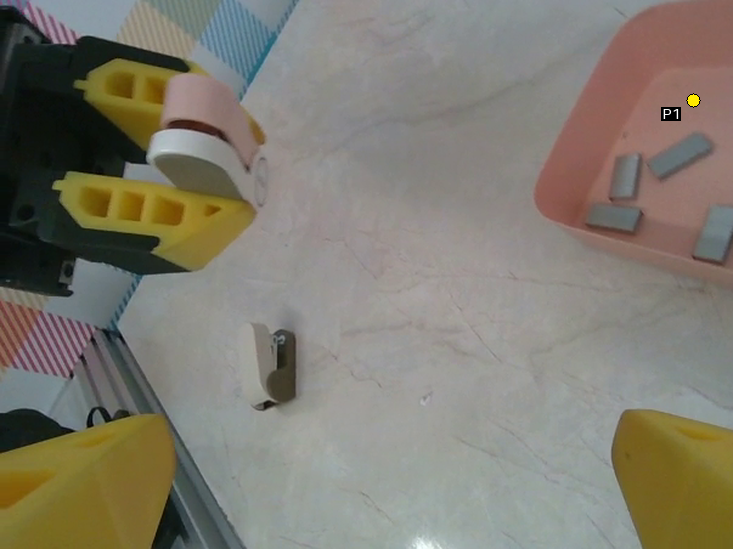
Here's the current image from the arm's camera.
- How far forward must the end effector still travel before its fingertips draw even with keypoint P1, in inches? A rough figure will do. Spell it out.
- Eight inches
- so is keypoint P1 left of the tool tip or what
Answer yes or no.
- No
